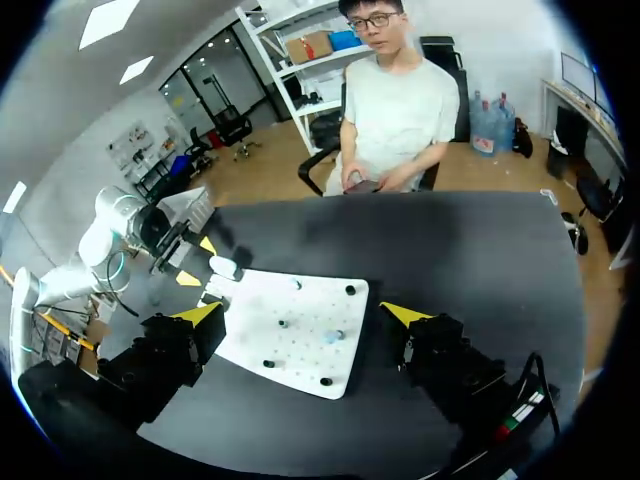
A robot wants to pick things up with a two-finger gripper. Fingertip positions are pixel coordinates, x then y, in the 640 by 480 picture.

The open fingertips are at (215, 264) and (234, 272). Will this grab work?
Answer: No

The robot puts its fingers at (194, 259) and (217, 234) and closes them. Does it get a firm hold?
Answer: Yes

